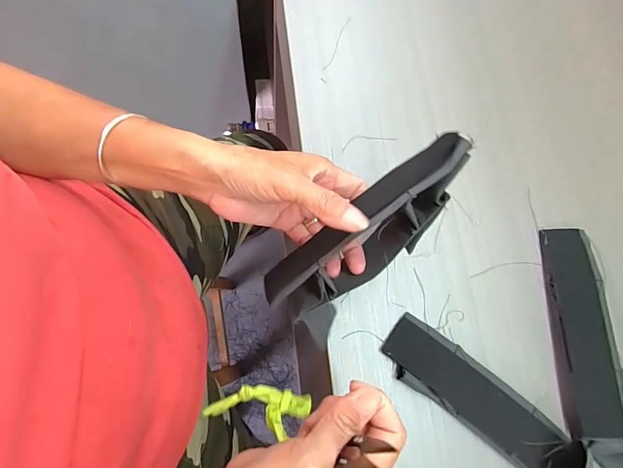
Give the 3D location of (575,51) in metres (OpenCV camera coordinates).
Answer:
(0.305, -0.211, 0.434)

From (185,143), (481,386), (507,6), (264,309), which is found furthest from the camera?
(264,309)

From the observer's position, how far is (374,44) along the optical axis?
15.97 inches

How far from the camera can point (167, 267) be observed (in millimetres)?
349

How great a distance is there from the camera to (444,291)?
35.4cm

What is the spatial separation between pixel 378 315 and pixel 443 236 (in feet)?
0.326

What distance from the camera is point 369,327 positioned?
0.340 meters

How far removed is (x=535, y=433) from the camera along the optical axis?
315mm

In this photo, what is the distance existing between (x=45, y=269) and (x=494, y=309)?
0.354m

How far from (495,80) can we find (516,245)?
0.599ft

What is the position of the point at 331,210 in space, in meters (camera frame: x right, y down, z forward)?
(0.013, -0.015, 0.245)

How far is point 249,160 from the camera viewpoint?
0.256 metres

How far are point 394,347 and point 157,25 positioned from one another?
67.0 centimetres

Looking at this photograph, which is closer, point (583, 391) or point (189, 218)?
point (583, 391)

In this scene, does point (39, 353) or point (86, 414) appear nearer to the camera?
point (39, 353)

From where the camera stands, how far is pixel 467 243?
36.1 cm

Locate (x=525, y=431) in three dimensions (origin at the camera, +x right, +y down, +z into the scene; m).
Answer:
(0.179, 0.166, 0.314)

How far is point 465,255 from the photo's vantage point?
0.361m

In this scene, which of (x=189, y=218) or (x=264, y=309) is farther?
(x=264, y=309)

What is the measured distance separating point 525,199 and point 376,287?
184 mm

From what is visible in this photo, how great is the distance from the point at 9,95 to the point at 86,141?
56 millimetres

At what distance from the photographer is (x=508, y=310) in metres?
0.350

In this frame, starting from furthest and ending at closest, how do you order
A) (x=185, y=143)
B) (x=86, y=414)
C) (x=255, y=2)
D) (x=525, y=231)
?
(x=255, y=2)
(x=525, y=231)
(x=185, y=143)
(x=86, y=414)
